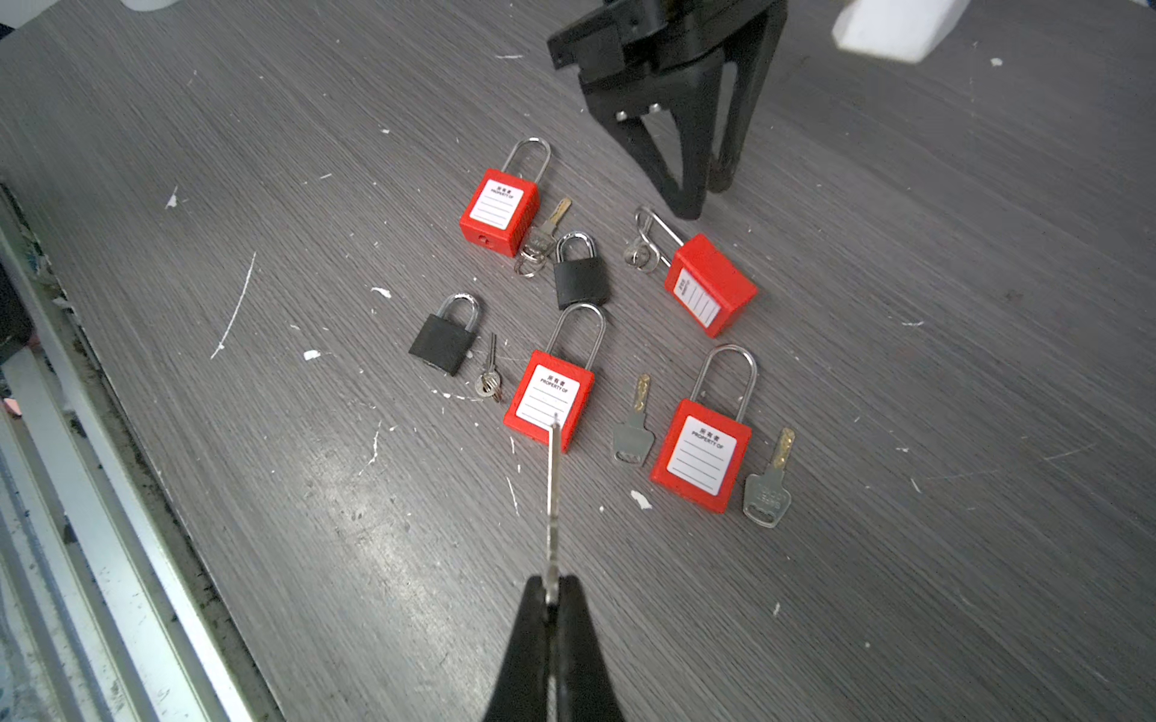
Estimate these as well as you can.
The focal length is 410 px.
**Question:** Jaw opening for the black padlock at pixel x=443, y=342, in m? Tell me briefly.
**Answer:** About 0.033 m, judging by the image.

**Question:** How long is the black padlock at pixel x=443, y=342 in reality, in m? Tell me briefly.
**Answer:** About 0.054 m.

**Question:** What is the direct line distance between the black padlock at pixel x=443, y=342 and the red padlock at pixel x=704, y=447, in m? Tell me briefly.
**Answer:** 0.163 m

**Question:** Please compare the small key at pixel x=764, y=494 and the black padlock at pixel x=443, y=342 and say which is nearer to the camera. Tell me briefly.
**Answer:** Closer: the small key

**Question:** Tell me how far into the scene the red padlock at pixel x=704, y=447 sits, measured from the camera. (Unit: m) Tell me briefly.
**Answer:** 0.213 m from the camera.

